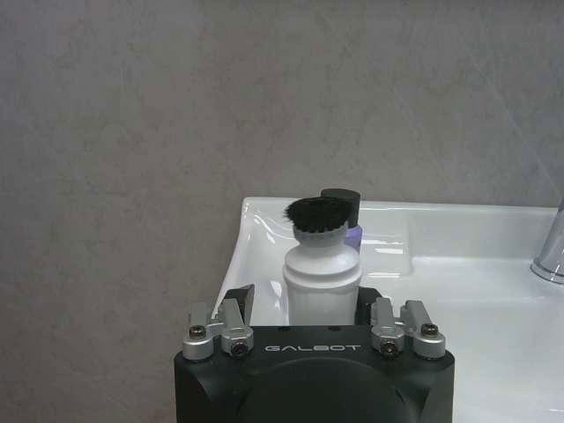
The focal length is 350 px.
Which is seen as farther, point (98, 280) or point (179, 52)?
point (98, 280)

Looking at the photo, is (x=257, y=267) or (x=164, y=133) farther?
(x=164, y=133)

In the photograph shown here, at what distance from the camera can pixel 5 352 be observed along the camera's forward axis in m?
0.55

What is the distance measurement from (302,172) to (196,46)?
199 millimetres

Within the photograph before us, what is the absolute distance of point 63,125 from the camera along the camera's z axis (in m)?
0.44

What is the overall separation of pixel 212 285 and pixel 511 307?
38.2 centimetres

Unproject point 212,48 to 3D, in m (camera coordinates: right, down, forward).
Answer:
(-0.084, -0.198, 0.410)

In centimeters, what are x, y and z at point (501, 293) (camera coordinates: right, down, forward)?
(25.4, 9.0, 40.0)

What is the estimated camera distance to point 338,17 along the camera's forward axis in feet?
1.31

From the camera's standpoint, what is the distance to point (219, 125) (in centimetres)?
43.8

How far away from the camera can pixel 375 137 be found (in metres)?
0.44

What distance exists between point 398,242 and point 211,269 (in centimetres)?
26.2

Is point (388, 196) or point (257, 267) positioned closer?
point (257, 267)

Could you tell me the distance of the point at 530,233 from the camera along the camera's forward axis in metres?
0.46

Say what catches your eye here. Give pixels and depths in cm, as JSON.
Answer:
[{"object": "white brush-capped bottle", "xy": [322, 269], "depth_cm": 18.7}]

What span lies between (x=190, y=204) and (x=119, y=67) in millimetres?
189

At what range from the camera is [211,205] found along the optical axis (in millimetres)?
473

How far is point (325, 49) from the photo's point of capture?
410 millimetres
